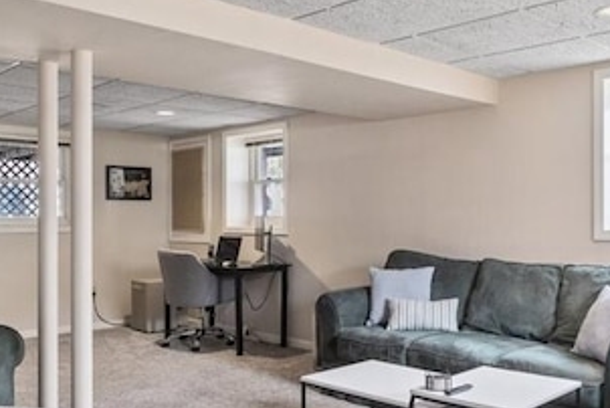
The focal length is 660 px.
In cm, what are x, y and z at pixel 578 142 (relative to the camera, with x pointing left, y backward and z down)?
(-179, -417, -40)

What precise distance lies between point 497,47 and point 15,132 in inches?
190

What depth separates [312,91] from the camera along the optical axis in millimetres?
4295

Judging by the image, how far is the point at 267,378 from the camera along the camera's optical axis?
15.8 feet

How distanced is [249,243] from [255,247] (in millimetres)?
108

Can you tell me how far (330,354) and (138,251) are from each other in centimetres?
361

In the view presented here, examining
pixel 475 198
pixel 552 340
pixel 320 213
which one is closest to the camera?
pixel 552 340

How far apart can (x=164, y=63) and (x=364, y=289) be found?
217 cm

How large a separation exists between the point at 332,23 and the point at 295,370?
2773 mm

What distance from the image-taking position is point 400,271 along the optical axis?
4.70 metres

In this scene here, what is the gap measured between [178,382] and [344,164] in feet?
7.47

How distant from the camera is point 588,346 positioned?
3.46 meters

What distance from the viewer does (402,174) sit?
5.28 metres

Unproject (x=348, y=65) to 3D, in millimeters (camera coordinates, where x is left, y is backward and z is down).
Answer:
(-250, -3676, -778)

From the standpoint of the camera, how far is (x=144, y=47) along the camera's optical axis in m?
3.18

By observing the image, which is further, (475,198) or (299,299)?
(299,299)

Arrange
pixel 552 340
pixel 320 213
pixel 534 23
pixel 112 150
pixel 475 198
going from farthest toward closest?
pixel 112 150, pixel 320 213, pixel 475 198, pixel 552 340, pixel 534 23

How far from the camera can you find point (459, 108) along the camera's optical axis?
4.81 metres

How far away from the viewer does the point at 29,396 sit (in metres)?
4.38

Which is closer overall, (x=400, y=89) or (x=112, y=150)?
(x=400, y=89)

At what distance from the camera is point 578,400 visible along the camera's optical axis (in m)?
2.93

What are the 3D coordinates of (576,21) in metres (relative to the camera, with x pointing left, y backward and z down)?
(-1.37, -3.22, -0.92)
